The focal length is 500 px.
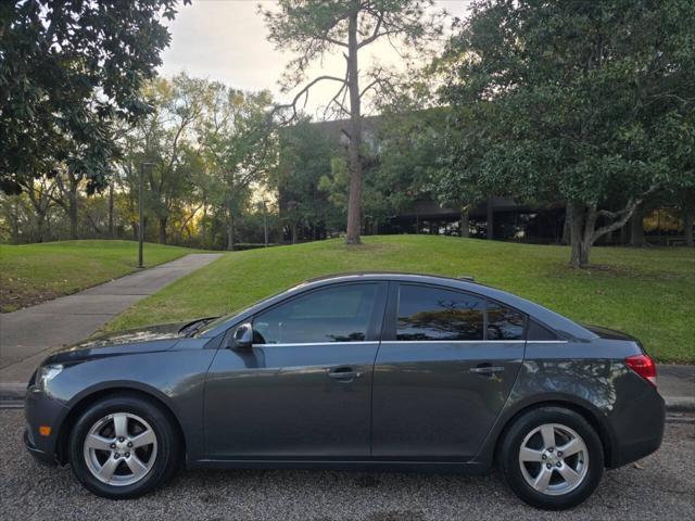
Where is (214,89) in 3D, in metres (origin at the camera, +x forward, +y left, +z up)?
(53.00, 14.09, 18.11)

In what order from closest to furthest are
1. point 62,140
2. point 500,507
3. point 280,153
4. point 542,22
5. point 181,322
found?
point 500,507, point 181,322, point 62,140, point 542,22, point 280,153

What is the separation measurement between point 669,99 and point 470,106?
4.31 meters

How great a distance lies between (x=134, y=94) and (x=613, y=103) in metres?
9.23

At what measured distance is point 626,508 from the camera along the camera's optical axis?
333 cm

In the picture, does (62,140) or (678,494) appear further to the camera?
(62,140)

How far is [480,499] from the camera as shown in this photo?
3410mm

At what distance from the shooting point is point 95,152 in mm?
8109

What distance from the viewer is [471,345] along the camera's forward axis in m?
3.45

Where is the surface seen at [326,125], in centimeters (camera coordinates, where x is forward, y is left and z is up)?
(4362, 185, 1178)

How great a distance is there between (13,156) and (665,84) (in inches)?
494

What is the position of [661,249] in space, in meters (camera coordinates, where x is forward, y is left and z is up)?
(26.38, -16.57, 0.60)

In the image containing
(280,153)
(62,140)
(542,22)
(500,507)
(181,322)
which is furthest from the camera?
(280,153)

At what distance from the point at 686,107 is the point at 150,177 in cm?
5034

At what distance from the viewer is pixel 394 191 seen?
3825cm

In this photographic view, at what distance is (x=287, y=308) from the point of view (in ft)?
11.8

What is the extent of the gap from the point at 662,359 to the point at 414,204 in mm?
35478

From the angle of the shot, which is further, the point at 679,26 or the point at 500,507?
the point at 679,26

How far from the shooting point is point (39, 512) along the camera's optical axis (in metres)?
3.16

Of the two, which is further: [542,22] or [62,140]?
[542,22]

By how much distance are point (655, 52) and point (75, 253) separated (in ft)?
80.0

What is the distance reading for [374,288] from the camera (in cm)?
366

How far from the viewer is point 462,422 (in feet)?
11.0
